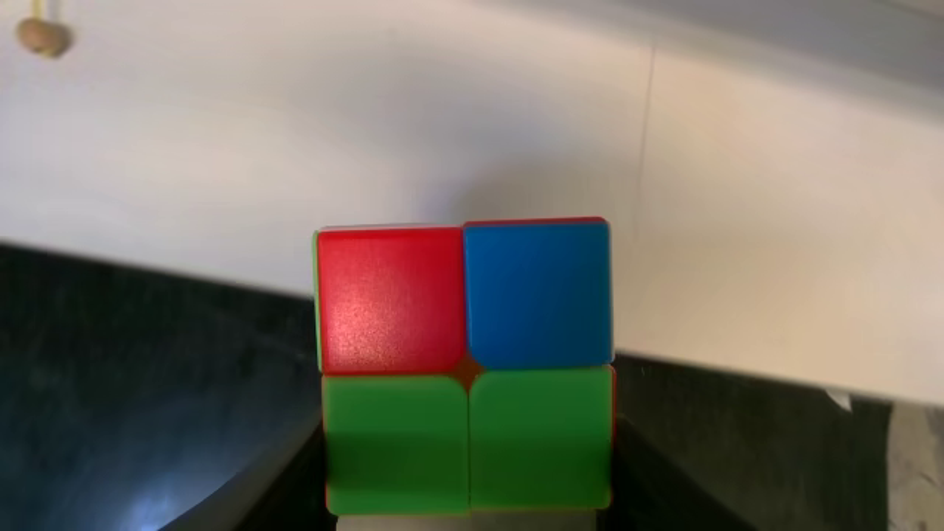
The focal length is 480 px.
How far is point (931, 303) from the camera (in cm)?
23.1
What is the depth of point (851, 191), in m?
0.23
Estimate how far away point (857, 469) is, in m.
0.30
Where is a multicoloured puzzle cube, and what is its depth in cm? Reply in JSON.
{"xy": [463, 310], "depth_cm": 8.0}
